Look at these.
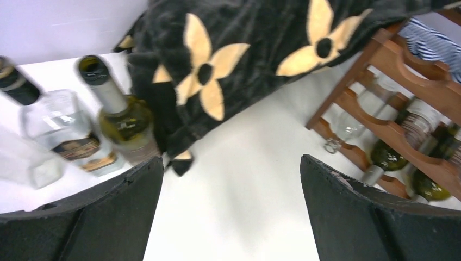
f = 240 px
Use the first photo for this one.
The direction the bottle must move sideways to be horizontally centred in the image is right.
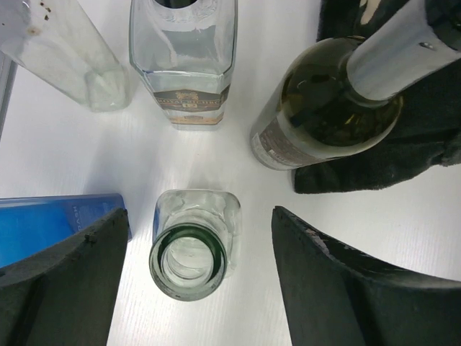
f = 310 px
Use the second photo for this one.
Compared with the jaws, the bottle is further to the right in the image.
